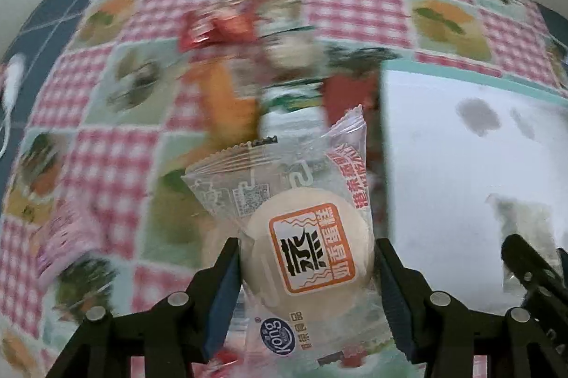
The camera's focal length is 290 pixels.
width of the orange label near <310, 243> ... 24 mm
